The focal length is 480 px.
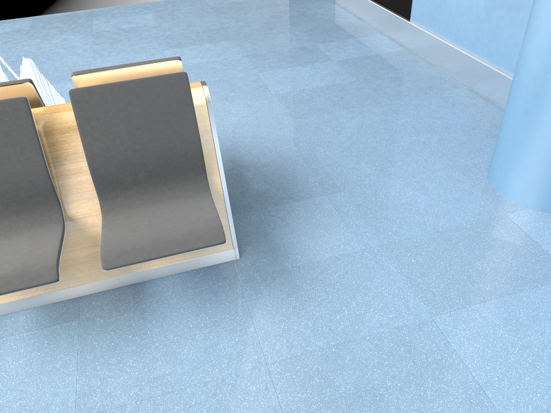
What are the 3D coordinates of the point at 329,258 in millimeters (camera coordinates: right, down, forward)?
(269, 261, 2371)

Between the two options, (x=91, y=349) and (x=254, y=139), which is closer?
(x=91, y=349)

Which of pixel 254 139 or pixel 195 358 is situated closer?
pixel 195 358

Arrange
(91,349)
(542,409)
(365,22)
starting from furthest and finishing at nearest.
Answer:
(365,22), (91,349), (542,409)

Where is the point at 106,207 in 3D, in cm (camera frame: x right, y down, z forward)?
(-75, 1, 213)

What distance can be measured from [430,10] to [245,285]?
321 centimetres

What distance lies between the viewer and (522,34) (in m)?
3.24

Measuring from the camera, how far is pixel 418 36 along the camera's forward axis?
173 inches

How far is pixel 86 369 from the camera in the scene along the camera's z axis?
6.34 ft

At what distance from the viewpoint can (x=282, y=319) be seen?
208cm

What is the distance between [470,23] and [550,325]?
261cm

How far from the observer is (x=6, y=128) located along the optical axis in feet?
6.32

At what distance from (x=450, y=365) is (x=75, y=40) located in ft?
17.0

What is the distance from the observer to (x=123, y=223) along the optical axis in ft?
6.70

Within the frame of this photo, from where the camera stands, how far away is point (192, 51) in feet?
16.0

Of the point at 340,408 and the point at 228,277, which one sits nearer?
the point at 340,408

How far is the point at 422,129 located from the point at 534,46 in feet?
3.73

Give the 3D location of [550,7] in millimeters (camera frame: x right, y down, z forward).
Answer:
(1222, -887, 2123)

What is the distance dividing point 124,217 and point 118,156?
10.4 inches

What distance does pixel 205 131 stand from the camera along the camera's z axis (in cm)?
219

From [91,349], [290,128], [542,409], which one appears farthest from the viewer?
[290,128]

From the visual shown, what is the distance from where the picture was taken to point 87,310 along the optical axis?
2.18 metres

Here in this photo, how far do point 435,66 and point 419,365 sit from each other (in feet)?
10.3
